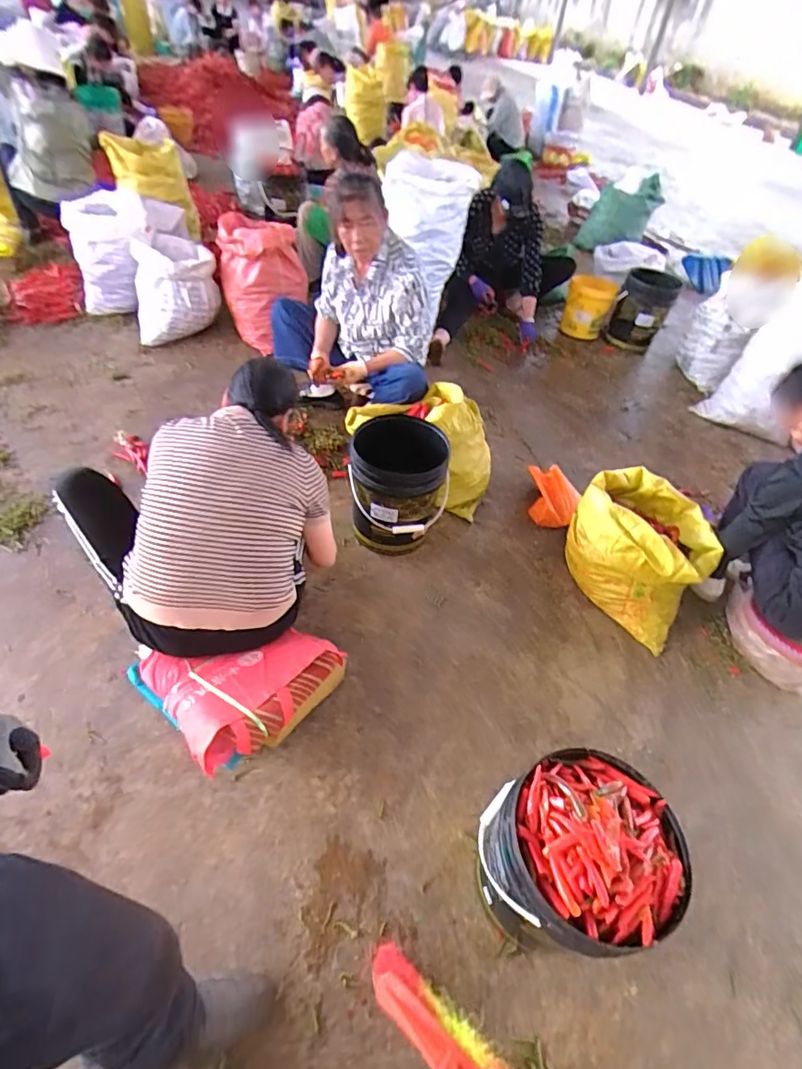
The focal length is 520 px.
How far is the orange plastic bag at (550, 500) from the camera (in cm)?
191.2
